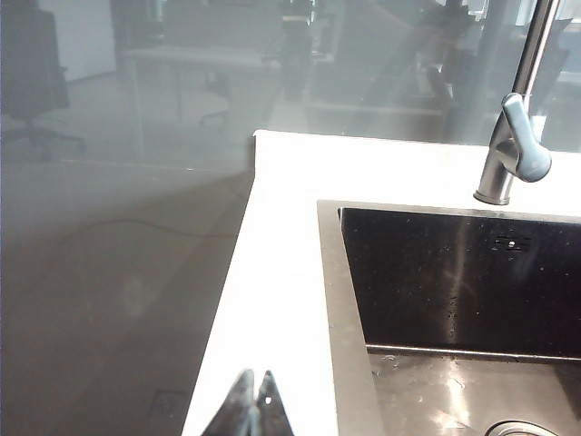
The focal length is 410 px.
pixel <158, 14> range from camera ... 54.8 centimetres
pixel <114, 295> ↔ pixel <158, 14> distance ... 46.0 centimetres
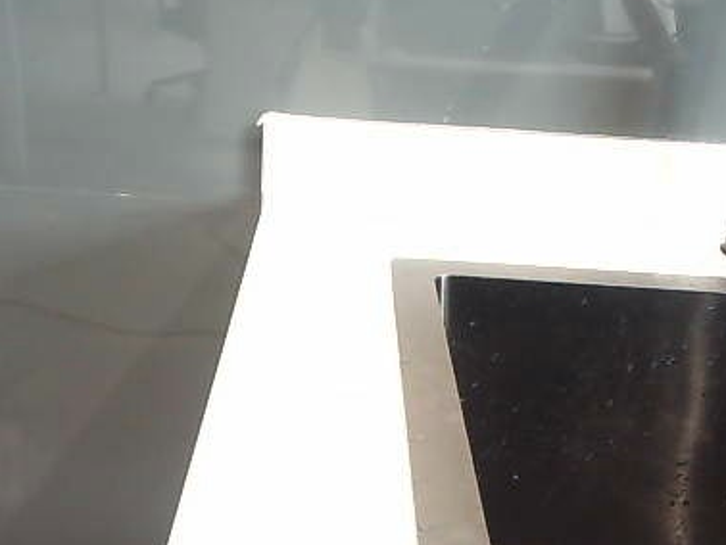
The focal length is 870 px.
pixel <454, 29> range from camera ... 60.0 centimetres
pixel <532, 73> ↔ pixel <95, 315> distance ... 37.2 centimetres
